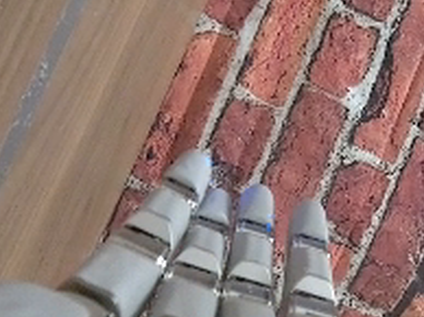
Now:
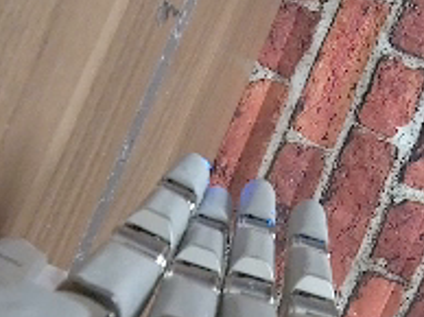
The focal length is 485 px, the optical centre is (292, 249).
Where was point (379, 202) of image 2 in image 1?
[328, 163]
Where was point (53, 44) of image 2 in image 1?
out of view
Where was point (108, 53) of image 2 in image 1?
out of view
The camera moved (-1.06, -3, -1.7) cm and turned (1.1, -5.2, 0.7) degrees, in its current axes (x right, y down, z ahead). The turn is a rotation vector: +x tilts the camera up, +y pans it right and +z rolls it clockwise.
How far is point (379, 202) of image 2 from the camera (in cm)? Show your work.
In image 1: (328, 163)
Lens distortion: small, but non-square pixels can throw off triangulation
Estimated depth: about 56.5 cm
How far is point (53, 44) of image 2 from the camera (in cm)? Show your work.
In image 1: out of view, so can't triangulate
Estimated depth: about 19.5 cm
